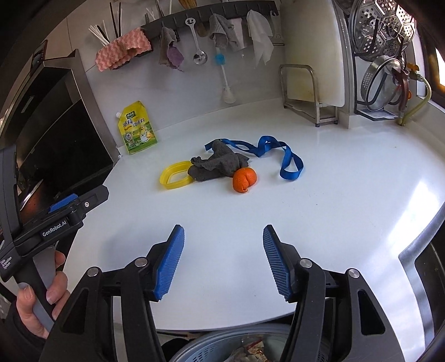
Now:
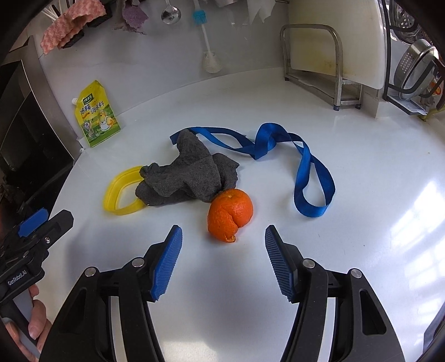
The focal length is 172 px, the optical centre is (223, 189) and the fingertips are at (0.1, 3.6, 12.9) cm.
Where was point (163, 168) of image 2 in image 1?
[203, 160]
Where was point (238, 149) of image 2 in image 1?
[247, 150]
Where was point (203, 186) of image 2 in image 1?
[230, 165]
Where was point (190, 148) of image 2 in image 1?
[221, 148]
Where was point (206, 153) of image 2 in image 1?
[230, 150]
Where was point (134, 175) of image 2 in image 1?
[181, 166]
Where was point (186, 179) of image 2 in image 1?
[221, 160]
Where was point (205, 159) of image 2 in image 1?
[230, 153]
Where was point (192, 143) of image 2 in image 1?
[222, 146]
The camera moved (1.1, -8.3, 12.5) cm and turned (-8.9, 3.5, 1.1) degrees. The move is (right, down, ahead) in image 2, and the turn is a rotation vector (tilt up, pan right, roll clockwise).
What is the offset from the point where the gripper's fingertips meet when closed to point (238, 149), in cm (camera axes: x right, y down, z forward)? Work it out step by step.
In image 1: (247, 150)
Lens distortion: too large to triangulate
Estimated depth ≈ 19.8 cm
Right of the camera ≈ 1.8 cm
Down from the camera ≈ -4.8 cm
From the fingertips = (right, down, depth) − fingertips = (1.8, -4.8, 19.8) − (0.1, 3.6, 12.9) = (1.7, -8.4, 6.9) cm
Between the fingers? no
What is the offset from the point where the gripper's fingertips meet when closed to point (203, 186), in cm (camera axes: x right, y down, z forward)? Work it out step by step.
In image 1: (230, 165)
Lens distortion: small
With the camera's turn undone = (230, 165) rotated by (8.9, -3.5, -1.1) degrees = (219, 137)
Shift in y = 137 − 186 = -49 px
Pixels from centre = 137 − 189 = -52 px
Depth = (focal length × move down − pixels from centre × move ahead) / shift = (172 × (-8.3) − (-52) × 12.5) / (-49) = (-1427.6 − (-650)) / (-49) = -777.6 / (-49) = 15.9 cm
Right of the camera = (x − centre x) × depth / focal length = (203 − 223) × 15.9 / 172 = -1.8 cm
Down from the camera = (y − centre y) × depth / focal length = (186 − 189) × 15.9 / 172 = -0.3 cm
From the fingertips = (right, down, depth) − fingertips = (-1.8, -0.3, 15.9) − (0.1, 3.6, 12.9) = (-1.9, -3.9, 3.0) cm
Between the fingers? no
